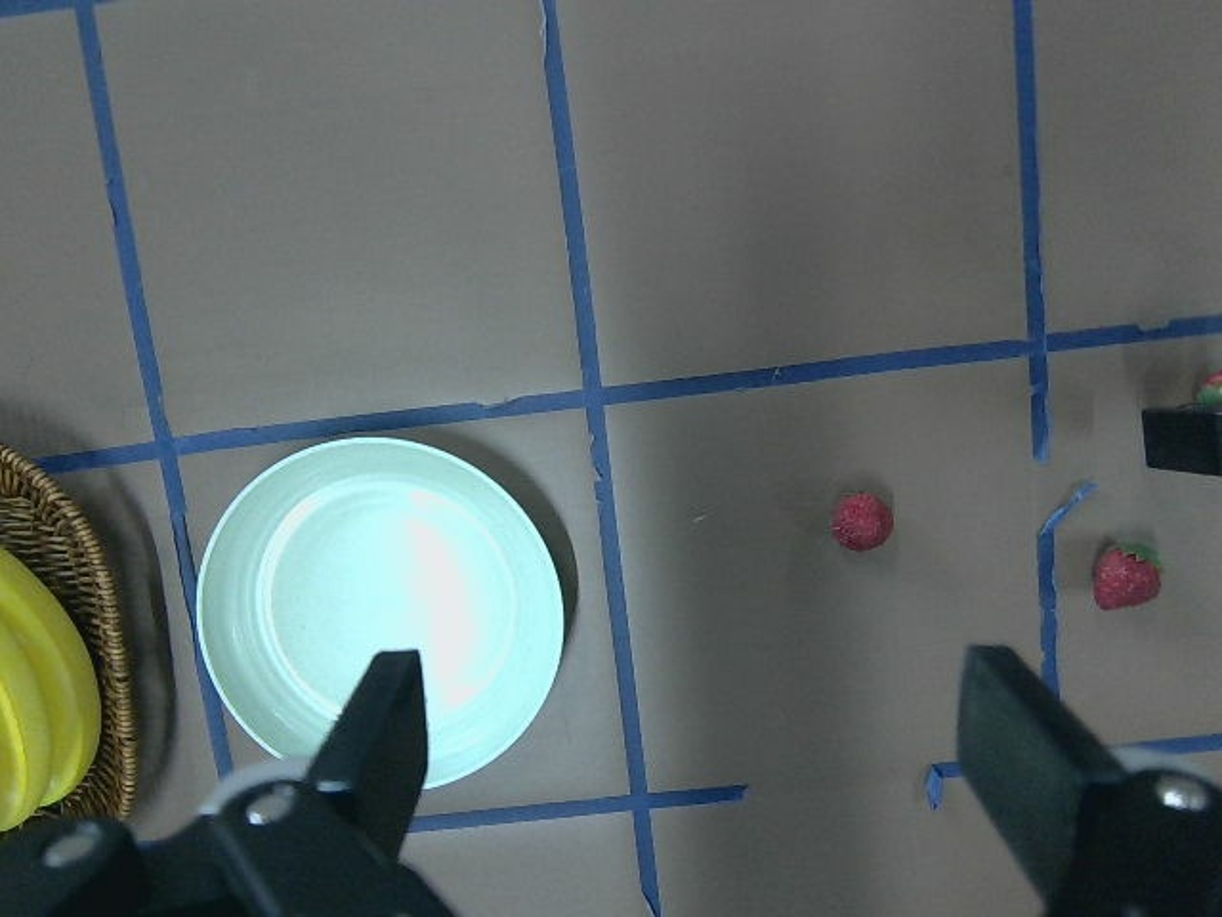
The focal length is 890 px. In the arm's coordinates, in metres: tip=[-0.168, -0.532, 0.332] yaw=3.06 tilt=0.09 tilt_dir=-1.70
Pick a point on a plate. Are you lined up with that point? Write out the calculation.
Plate: pixel (380, 608)
Spot straight below the gripper: (660, 453)
Gap right in the image ≈ -0.157 m
Gap up in the image ≈ -0.083 m
Image right, in the arm's axes = (cos(yaw), sin(yaw)) = (cos(3.06), sin(3.06)) = (-0.997, 0.082)
Image up, in the arm's axes = (-sin(yaw), cos(yaw)) = (-0.082, -0.997)
Move = gap right × image right + gap up × image up = -0.157 × (-0.997, 0.082) + (-0.083) × (-0.082, -0.997) = (0.163, 0.070) m
New position = tip + move = (-0.168, -0.532) + (0.163, 0.070) = (-0.005, -0.462) m
Distance to move = √(0.163² + 0.070²) = 0.177 m
Lined up (within 0.02 m)? 0.177 ≥ 0.02, so no
